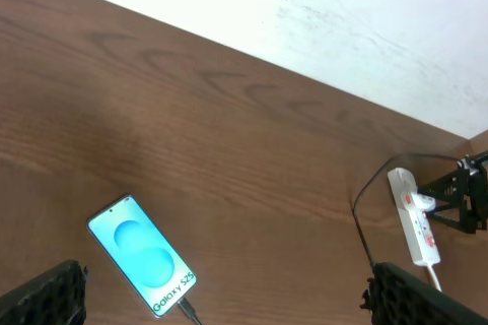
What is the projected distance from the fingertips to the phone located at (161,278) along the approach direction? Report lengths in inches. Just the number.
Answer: 9.1
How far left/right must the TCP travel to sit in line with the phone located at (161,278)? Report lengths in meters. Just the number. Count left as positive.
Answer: +0.080
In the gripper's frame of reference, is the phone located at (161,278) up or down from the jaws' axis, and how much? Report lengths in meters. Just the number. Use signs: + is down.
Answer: +0.232
